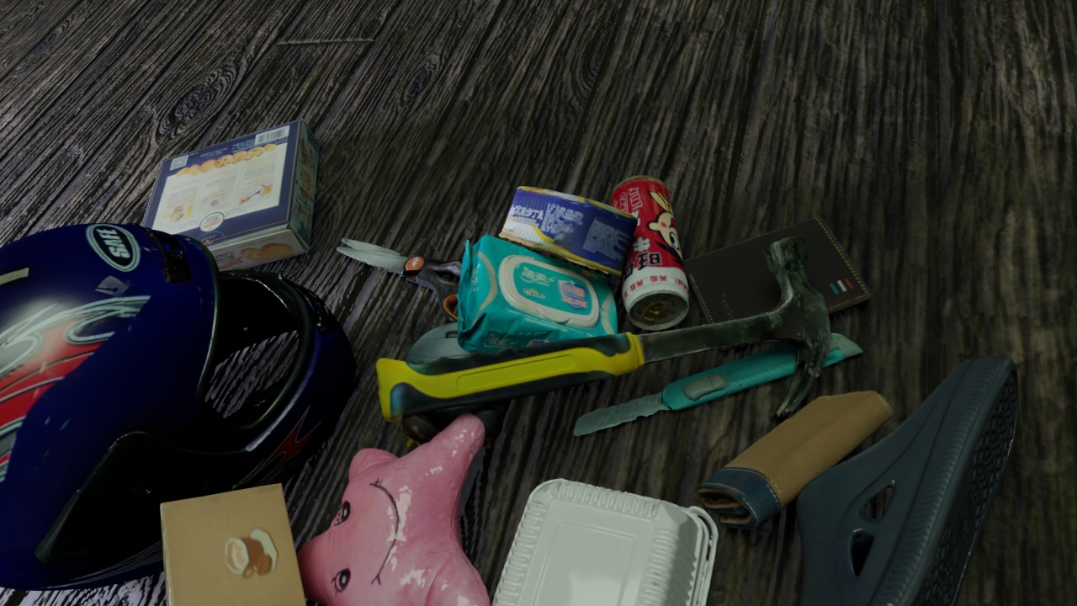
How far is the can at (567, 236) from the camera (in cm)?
64.9
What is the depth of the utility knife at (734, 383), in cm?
58.2
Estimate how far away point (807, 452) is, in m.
0.485
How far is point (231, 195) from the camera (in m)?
0.821
